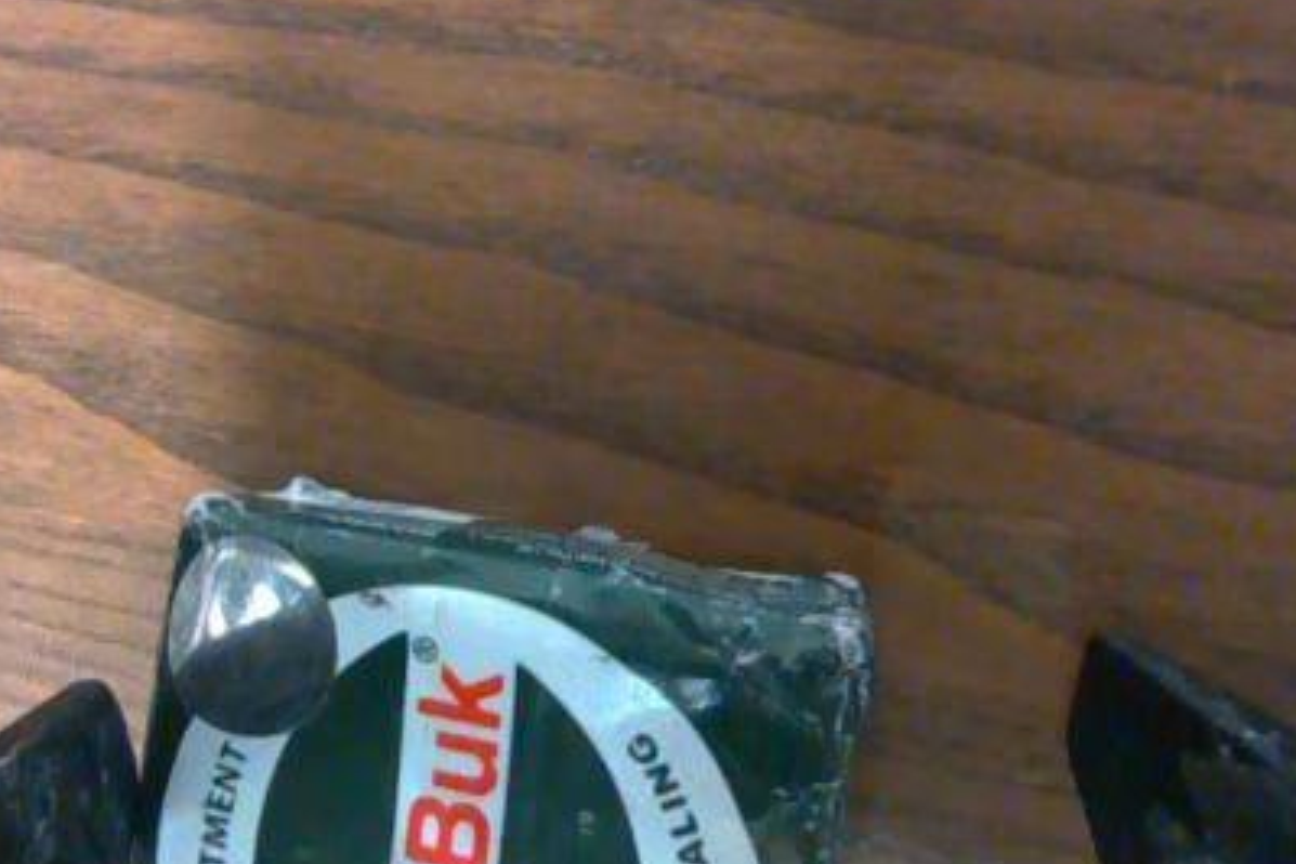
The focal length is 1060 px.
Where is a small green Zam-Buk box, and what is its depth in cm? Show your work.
Position in the image: (557, 787)
Edges: (150, 714), (844, 790)
Span in pixels = sqrt((844 - 150)**2 + (790 - 714)**2) = 698 px
Actual span ~ 6.0 cm
Depth = focal length * actual span / span in pixels = 1060 * 6.0 / 698 = 9.1 cm
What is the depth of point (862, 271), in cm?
10.5
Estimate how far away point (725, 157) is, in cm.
10.9
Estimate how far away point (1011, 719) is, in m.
0.099
